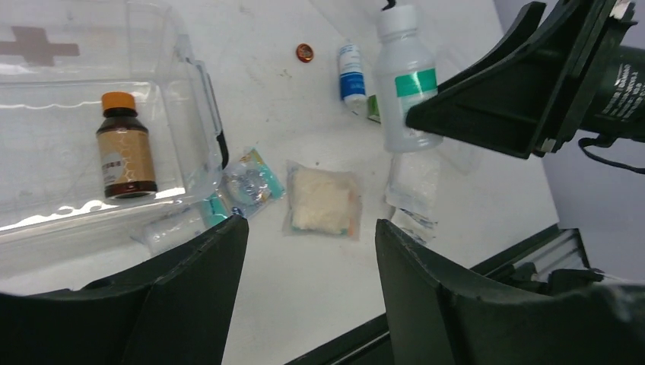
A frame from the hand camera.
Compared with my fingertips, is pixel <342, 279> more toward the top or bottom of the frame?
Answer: bottom
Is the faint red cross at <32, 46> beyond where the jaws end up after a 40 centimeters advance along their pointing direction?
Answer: no
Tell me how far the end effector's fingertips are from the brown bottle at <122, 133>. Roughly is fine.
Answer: 24 centimeters
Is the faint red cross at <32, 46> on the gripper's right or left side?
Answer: left
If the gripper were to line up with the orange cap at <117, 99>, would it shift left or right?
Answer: left
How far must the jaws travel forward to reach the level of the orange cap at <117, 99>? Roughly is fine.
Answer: 18 centimeters
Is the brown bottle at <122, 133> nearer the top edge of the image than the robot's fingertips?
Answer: yes
